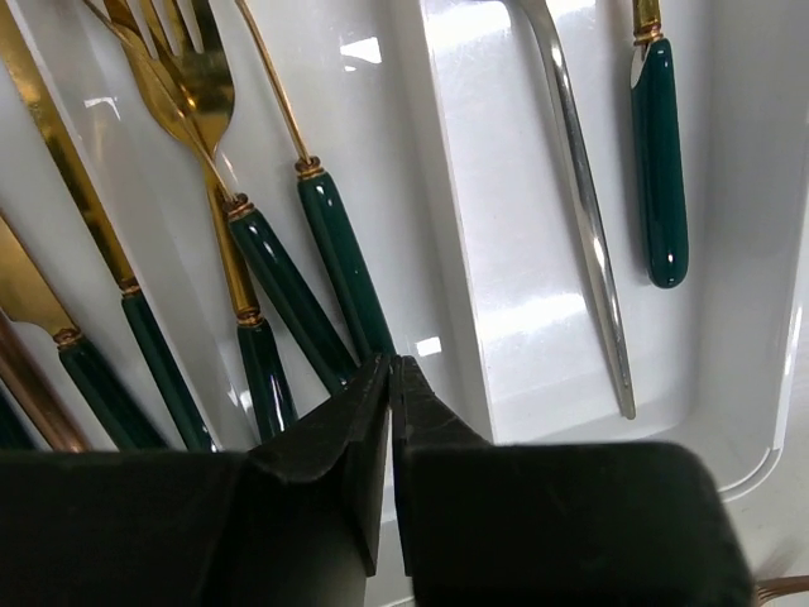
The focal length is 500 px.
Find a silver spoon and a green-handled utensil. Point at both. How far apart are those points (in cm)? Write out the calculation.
Silver spoon: pixel (582, 202), depth ~ 16.2 cm
Green-handled utensil: pixel (660, 152), depth ~ 15.5 cm
Gap in the image plane ~ 2.7 cm
Depth gap = 16.2 - 15.5 = 0.7 cm
Distance = sqrt(gap in the image plane**2 + depth gap**2) = sqrt(2.7**2 + 0.7**2) = 2.8 cm
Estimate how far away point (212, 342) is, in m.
0.151
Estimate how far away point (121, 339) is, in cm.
14.8
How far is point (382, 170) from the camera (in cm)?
14.7
